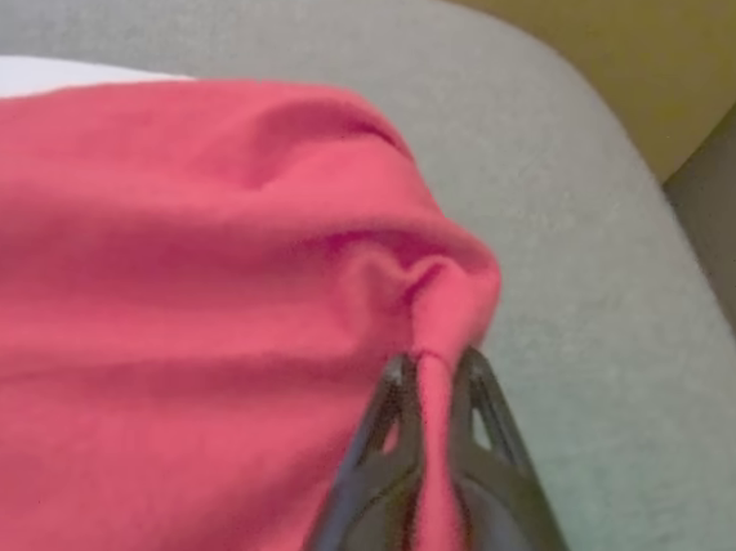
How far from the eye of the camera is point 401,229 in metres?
0.141

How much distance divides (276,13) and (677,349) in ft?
0.675

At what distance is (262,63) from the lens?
0.802 feet

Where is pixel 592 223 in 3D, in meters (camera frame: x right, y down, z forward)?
(0.085, -0.020, 0.235)

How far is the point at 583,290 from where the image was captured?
209 mm

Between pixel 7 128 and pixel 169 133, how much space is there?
36 mm

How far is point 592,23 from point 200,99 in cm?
31.1

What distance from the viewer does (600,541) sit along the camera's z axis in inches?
5.97

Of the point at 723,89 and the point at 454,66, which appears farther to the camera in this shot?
the point at 723,89

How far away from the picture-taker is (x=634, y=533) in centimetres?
15.6

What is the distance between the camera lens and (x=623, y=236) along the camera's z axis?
23.8 centimetres

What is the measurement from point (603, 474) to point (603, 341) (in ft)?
0.155

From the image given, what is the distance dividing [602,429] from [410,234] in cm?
8.4

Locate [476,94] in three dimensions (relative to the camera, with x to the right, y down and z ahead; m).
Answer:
(0.046, -0.076, 0.268)

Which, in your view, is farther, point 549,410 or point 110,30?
point 110,30

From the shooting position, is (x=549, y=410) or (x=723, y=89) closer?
(x=549, y=410)

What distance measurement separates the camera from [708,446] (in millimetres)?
185

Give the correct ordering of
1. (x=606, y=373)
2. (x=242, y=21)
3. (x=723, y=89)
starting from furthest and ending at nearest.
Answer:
1. (x=723, y=89)
2. (x=242, y=21)
3. (x=606, y=373)

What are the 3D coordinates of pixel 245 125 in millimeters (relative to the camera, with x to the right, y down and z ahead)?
(-30, -37, 165)

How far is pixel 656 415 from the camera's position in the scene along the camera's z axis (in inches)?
7.26

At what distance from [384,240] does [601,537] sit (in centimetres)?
9.4

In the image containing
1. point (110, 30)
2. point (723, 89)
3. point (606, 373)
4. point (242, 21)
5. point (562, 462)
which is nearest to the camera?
point (562, 462)

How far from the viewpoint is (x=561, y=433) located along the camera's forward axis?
0.169m
